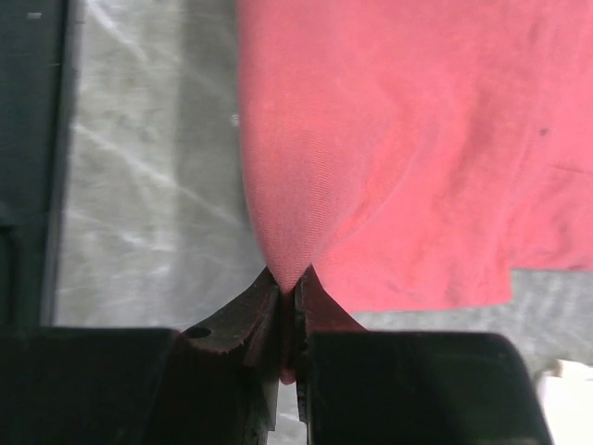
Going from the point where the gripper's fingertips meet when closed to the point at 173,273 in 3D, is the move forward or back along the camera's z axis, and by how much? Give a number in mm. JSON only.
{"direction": "forward", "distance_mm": 50}

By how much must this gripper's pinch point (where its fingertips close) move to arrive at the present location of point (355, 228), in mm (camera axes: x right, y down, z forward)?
(34, -14, 54)

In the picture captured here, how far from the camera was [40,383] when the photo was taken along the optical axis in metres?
0.031

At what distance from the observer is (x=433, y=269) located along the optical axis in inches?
9.32

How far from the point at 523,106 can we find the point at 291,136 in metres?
0.154

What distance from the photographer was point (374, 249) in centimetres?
22.0

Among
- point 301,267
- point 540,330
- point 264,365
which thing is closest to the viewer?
point 264,365

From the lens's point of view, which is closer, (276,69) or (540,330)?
(276,69)

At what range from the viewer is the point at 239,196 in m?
0.197

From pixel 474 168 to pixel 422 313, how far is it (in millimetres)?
108

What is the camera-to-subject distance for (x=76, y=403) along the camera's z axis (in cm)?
3.0

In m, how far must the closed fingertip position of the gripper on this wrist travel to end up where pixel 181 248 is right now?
0.077

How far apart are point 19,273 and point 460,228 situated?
0.245 meters

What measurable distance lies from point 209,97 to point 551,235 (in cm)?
24.8

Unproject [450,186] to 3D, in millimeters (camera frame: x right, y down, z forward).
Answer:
(90, -21, 223)

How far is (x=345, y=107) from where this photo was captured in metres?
0.175

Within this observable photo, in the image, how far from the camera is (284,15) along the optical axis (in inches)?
6.31

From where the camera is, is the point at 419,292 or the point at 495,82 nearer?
the point at 495,82

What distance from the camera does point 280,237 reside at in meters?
0.141

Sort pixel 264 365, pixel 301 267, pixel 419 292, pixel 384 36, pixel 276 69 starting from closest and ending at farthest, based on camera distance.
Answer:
pixel 264 365
pixel 301 267
pixel 276 69
pixel 384 36
pixel 419 292

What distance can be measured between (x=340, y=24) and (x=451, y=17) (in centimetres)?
6.7

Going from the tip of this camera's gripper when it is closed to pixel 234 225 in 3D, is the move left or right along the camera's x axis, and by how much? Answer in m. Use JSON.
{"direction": "left", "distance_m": 0.033}

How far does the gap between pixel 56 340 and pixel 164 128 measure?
159mm

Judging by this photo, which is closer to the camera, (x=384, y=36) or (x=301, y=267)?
(x=301, y=267)

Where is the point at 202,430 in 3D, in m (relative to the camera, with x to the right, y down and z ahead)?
(-0.012, 0.025, 0.043)

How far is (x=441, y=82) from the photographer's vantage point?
0.202 m

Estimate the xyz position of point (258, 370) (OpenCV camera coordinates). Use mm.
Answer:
(-8, 26, 63)
